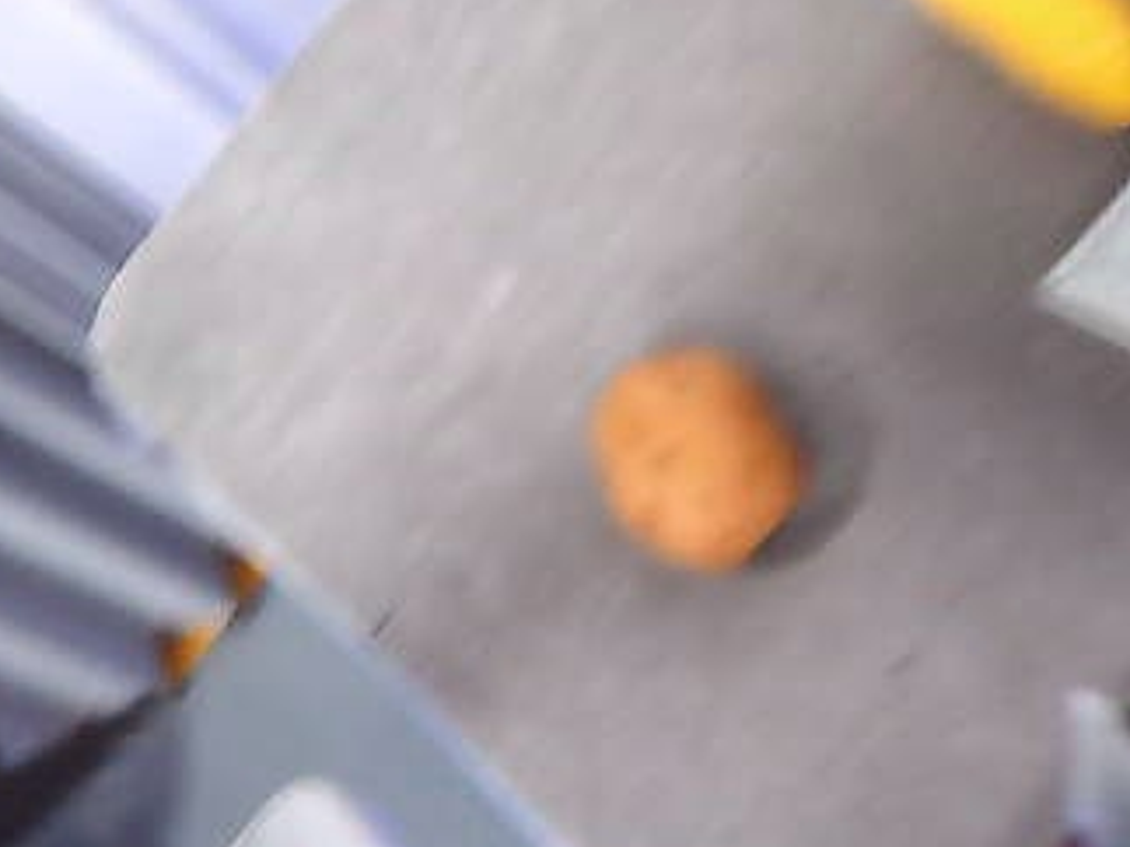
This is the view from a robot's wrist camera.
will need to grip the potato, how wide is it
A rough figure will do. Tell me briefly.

Somewhere near 80 millimeters.

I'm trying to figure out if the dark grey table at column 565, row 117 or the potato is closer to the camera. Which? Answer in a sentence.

The potato is closer.

